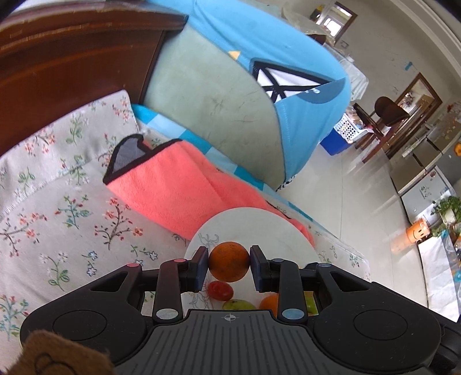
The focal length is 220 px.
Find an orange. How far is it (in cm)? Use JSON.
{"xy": [229, 259], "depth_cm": 13.3}
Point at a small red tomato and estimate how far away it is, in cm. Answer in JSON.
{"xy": [219, 290], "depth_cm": 18.6}
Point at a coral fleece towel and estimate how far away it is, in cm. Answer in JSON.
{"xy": [168, 183], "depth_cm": 23.1}
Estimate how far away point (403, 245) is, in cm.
149.4
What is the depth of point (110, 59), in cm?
21.0
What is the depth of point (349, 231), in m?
1.067
